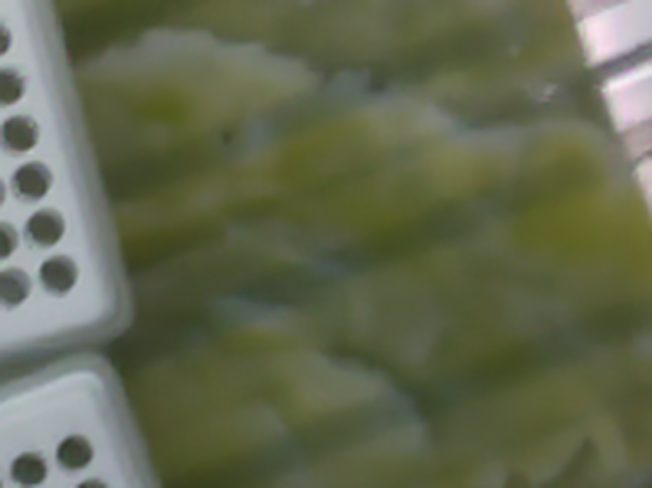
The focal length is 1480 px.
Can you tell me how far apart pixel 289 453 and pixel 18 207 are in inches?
4.32

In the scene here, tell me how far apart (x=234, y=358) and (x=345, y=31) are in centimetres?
8.6

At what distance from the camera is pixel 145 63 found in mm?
362

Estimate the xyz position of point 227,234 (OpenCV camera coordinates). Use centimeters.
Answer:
(-2.4, -0.2, 36.9)

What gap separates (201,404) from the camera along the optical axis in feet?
1.224

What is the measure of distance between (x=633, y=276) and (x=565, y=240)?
0.020m

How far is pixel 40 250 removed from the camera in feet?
1.007

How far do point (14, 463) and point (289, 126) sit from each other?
11.0cm

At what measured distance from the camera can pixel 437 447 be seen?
1.258 feet

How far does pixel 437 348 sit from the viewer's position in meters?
0.381

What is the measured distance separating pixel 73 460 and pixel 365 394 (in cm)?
8.7

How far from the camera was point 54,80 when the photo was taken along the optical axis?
30.8 cm

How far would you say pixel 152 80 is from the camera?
0.362 metres

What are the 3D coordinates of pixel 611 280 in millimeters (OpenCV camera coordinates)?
(71, 9, 385)

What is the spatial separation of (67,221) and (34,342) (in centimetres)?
2.7

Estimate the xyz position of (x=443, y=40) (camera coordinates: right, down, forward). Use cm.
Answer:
(2.9, -5.0, 37.2)

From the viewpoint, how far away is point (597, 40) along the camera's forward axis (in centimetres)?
37.9

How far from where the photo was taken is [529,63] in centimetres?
37.6
